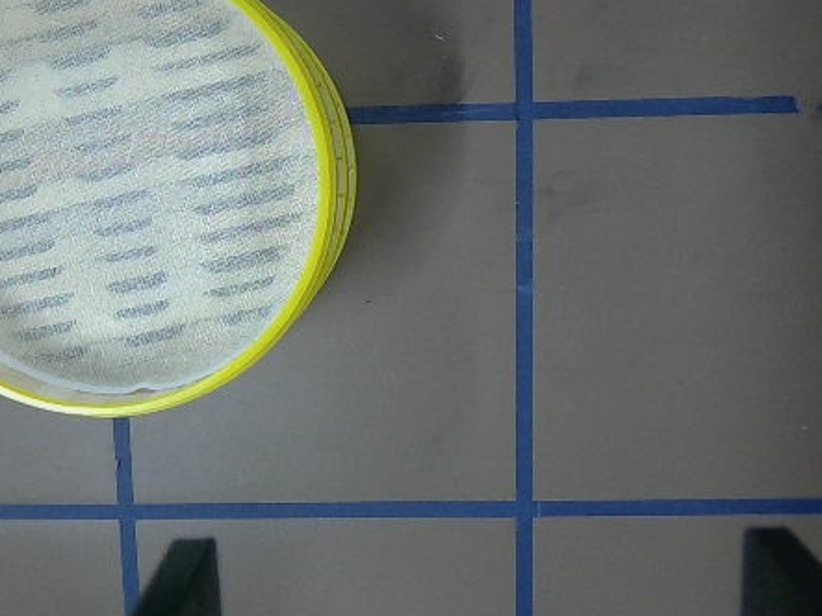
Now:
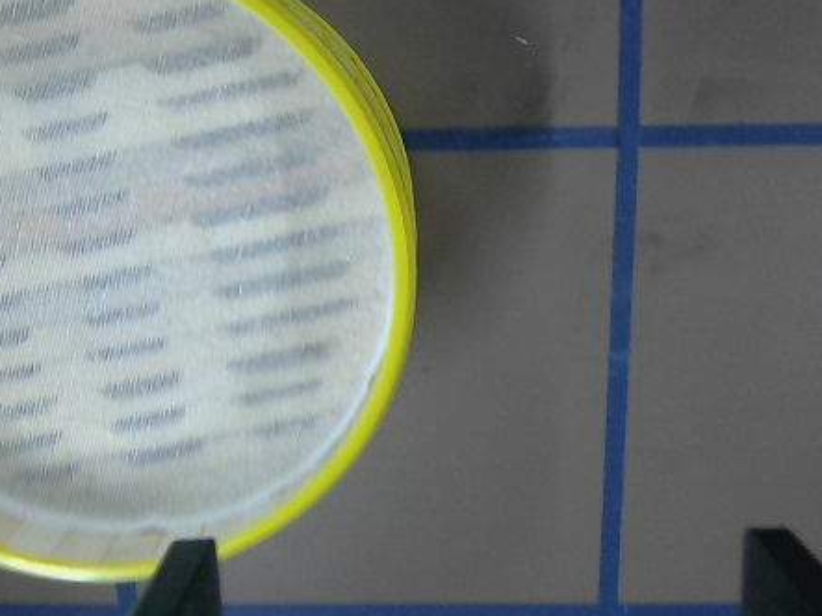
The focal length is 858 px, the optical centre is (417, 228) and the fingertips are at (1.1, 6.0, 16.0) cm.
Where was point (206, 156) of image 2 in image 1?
[189, 107]
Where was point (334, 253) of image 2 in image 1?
[283, 179]
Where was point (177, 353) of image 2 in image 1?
[164, 257]
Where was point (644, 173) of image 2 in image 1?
[538, 139]
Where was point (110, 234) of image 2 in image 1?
[116, 166]
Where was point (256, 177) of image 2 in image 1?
[225, 122]
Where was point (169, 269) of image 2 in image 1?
[160, 192]
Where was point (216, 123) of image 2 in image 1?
[196, 83]
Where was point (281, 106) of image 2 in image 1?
[243, 69]
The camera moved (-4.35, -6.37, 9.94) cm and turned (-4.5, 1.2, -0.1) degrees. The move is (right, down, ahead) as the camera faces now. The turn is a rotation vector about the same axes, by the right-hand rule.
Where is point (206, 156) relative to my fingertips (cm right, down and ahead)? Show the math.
Match in image 1: (189, 107)
Lens distortion: small
Without the rotation = (189, 107) rotated by (4.5, -1.2, 0.1) degrees = (166, 36)
Parallax in y = 36 - 156 = -120 px
Pixels from centre = 36 - 228 = -192 px
Depth = (focal length * move down - pixels from centre * move ahead) / parallax = (858 * (-6.37) - (-192) * 9.94) / (-120) = (-5465.46 - (-1908.48)) / (-120) = -3556.98 / (-120) = 29.6 cm
Right of the camera = (x - centre x) * depth / focal length = (206 - 417) * 29.6 / 858 = -7.3 cm
Down from the camera = (y - centre y) * depth / focal length = (156 - 228) * 29.6 / 858 = -2.5 cm
Offset = (right, down, depth) - fingertips = (-7.3, -2.5, 29.6) - (1.1, 6.0, 16.0) = (-8.4, -8.5, 13.6) cm
Between the fingers? no
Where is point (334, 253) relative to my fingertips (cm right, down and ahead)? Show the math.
Match in image 1: (283, 179)
Lens distortion: small
Without the rotation = (283, 179) rotated by (4.5, -1.2, 0.1) degrees = (264, 110)
Parallax in y = 110 - 253 = -143 px
Pixels from centre = 110 - 228 = -118 px
Depth = (focal length * move down - pixels from centre * move ahead) / parallax = (858 * (-6.37) - (-118) * 9.94) / (-143) = (-5465.46 - (-1172.92)) / (-143) = -4292.54 / (-143) = 30.0 cm
Right of the camera = (x - centre x) * depth / focal length = (334 - 417) * 30.0 / 858 = -2.9 cm
Down from the camera = (y - centre y) * depth / focal length = (253 - 228) * 30.0 / 858 = 0.9 cm
Offset = (right, down, depth) - fingertips = (-2.9, 0.9, 30.0) - (1.1, 6.0, 16.0) = (-4.0, -5.1, 14.0) cm
Between the fingers? no
